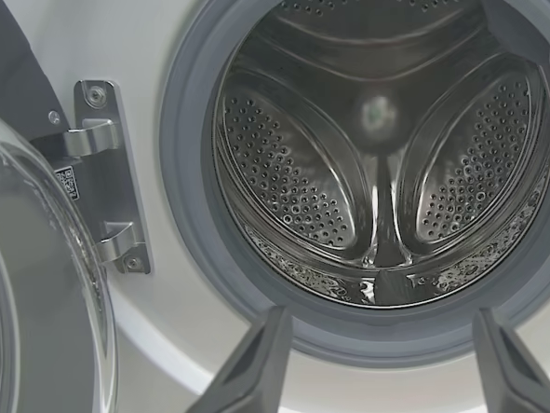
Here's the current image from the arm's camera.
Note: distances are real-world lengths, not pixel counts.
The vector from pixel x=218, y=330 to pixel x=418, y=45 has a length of 14 inches.
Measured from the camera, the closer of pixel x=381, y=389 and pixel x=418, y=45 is pixel x=381, y=389.
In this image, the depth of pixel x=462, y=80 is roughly 20 inches.
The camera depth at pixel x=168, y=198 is 13 inches.
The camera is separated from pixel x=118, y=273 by 14 inches.
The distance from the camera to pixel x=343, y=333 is 14 inches.
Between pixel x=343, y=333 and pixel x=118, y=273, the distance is 7 inches.
